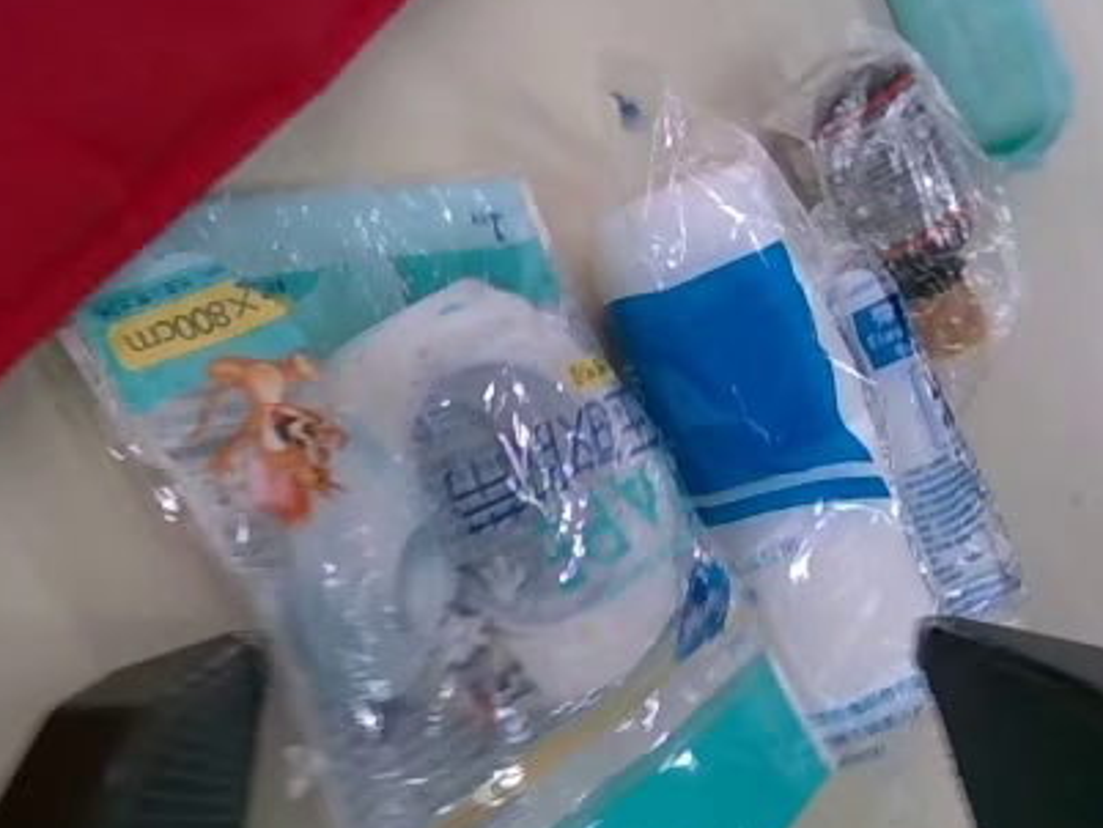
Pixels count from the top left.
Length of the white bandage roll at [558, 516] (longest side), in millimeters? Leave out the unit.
50
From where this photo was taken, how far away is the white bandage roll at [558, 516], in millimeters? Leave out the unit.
128
